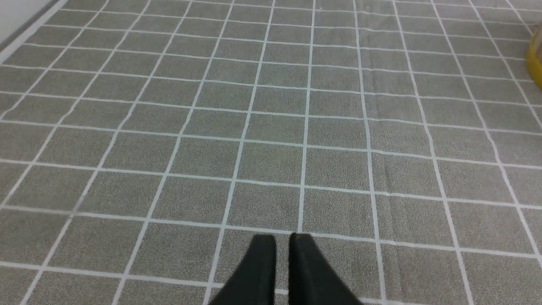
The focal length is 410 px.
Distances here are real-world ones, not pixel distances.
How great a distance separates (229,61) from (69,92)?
0.154m

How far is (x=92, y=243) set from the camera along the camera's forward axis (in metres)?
0.263

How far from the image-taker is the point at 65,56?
423 millimetres

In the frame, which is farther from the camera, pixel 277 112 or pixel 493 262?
pixel 277 112

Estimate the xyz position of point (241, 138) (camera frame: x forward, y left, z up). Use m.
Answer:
(0.340, 0.024, 0.012)

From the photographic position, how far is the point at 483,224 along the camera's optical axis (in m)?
0.281

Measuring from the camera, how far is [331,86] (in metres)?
0.396

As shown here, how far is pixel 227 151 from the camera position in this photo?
1.078 feet

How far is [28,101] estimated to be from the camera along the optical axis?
1.211 feet

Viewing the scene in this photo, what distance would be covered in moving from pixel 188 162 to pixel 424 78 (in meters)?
0.246

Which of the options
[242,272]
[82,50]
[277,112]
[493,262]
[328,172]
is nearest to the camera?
[242,272]

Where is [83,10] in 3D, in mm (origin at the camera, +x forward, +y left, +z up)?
(496, 224, 170)

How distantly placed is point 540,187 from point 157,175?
28.2 centimetres

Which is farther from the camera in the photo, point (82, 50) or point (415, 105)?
point (82, 50)

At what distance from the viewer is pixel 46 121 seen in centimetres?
35.0

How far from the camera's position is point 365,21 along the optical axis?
1.617 ft

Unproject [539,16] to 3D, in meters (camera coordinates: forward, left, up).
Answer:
(0.516, -0.332, 0.168)

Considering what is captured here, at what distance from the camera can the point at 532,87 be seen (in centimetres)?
40.1

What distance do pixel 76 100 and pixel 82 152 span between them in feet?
0.236

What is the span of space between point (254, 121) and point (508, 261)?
21.1 cm

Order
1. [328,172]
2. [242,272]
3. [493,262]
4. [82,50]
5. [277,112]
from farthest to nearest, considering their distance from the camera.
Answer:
1. [82,50]
2. [277,112]
3. [328,172]
4. [493,262]
5. [242,272]

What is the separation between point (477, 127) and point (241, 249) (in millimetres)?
231
